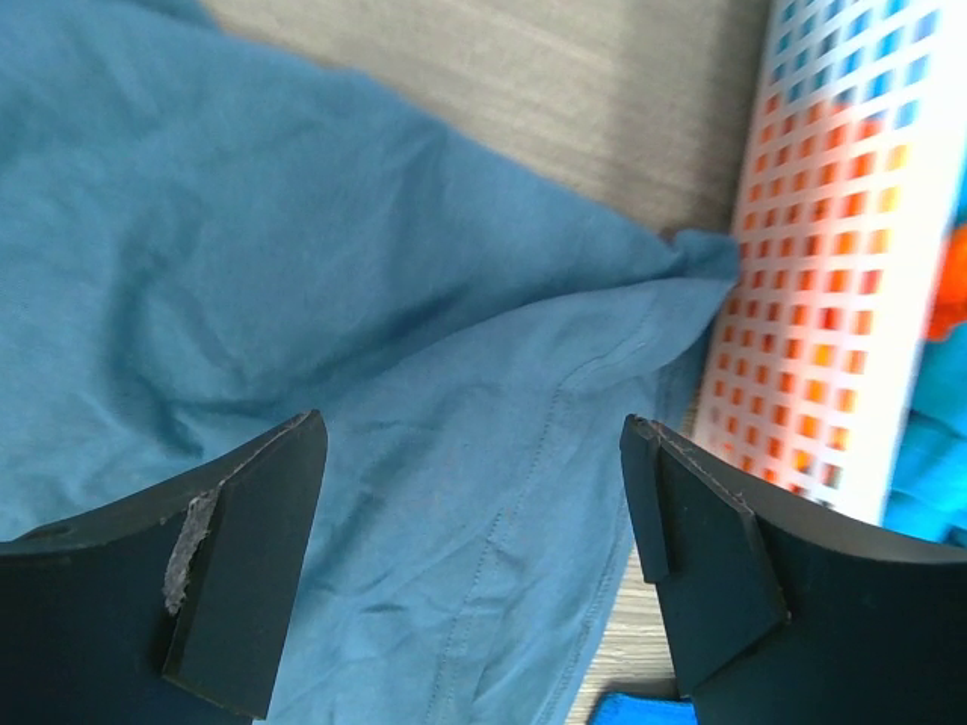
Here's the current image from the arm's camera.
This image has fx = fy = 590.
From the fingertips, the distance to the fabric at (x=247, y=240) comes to 9.5 cm.
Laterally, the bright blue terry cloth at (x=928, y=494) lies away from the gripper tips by 12.6 cm to the right.
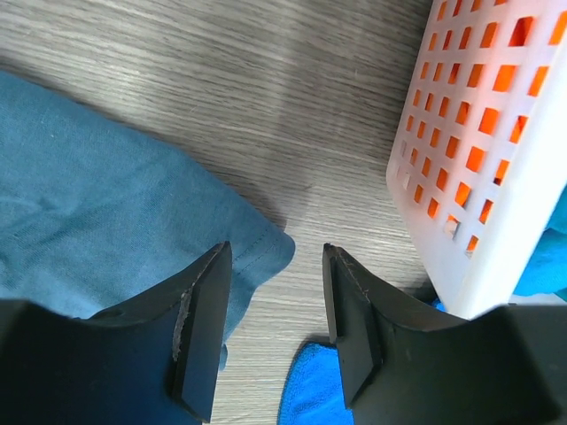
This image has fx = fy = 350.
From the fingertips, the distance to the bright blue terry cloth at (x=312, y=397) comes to 14.3 cm.
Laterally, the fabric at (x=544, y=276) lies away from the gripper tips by 8.7 cm to the right.
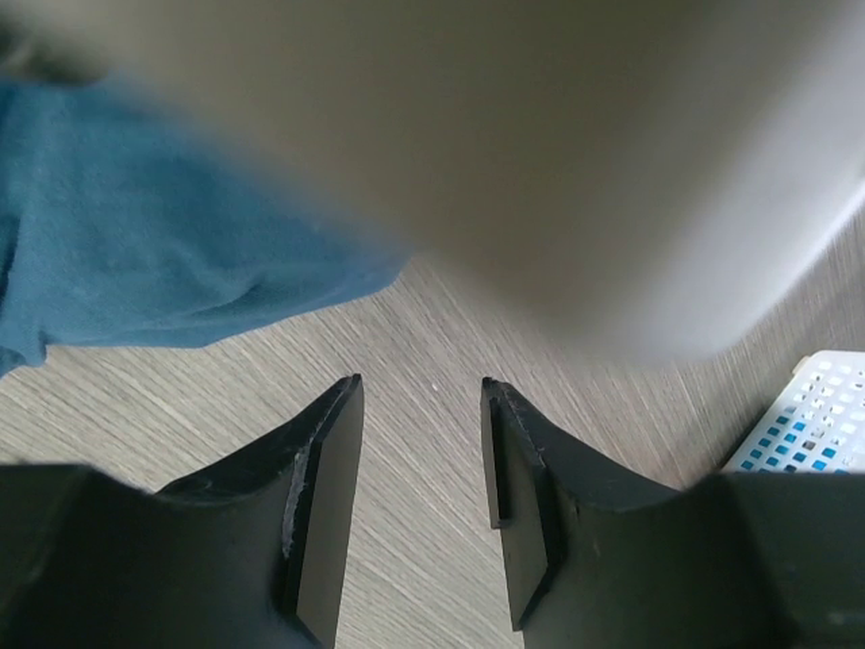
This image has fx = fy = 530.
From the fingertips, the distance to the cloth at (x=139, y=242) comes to 8.3 cm.
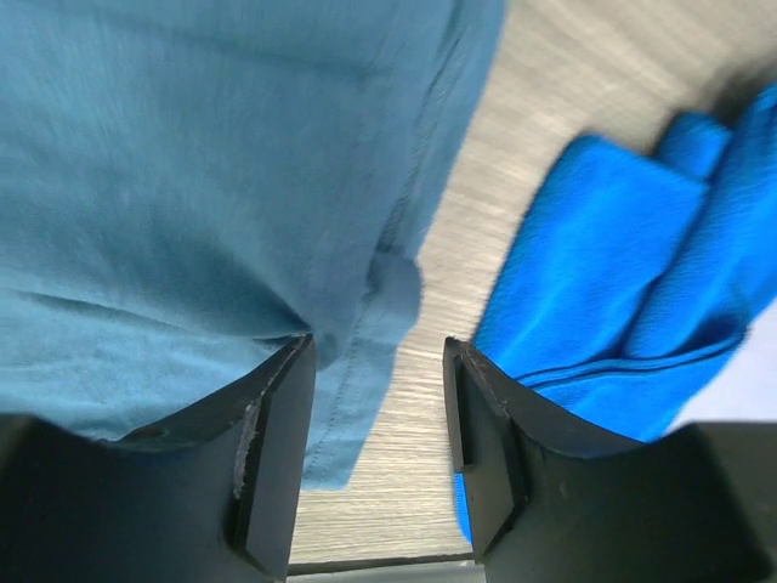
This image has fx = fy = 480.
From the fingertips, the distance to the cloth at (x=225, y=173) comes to 6.9 cm.
